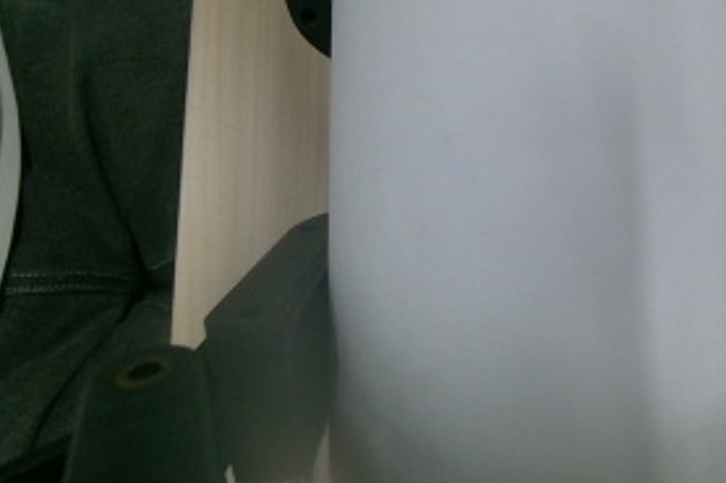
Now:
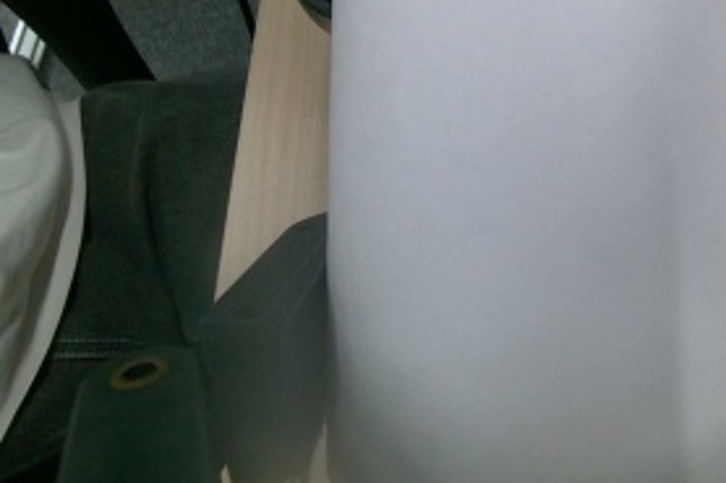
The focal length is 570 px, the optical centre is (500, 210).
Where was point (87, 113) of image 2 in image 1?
[7, 24]
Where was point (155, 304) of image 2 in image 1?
[110, 235]
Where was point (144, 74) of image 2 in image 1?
out of view
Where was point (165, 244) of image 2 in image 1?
[115, 172]
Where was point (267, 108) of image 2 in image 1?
[218, 35]
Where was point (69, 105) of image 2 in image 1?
out of view
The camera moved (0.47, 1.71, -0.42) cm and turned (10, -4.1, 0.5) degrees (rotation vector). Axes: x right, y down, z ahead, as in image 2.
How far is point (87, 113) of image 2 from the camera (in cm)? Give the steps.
Same point in image 1: (7, 24)
Lens distortion: small
With the camera's turn undone = (7, 24) rotated by (-10, 4.1, -0.5) degrees = (90, 140)
Shift in y = 140 − 113 = 27 px
Pixels from centre = 140 − 210 = -70 px
Depth = (focal length × move down − pixels from centre × move ahead) / shift = (570 × 1.71 − (-70) × (-0.42)) / 27 = (974.7 − 29.4) / 27 = 945.3 / 27 = 35.0 cm
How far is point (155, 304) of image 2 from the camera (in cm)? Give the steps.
Same point in image 1: (110, 235)
Lens distortion: small
With the camera's turn undone = (110, 235) rotated by (-10, 4.1, -0.5) degrees = (160, 336)
Shift in y = 336 − 304 = 32 px
Pixels from centre = 336 − 210 = 126 px
Depth = (focal length × move down − pixels from centre × move ahead) / shift = (570 × 1.71 − 126 × (-0.42)) / 32 = (974.7 − (-52.92)) / 32 = 1027.62 / 32 = 32.1 cm
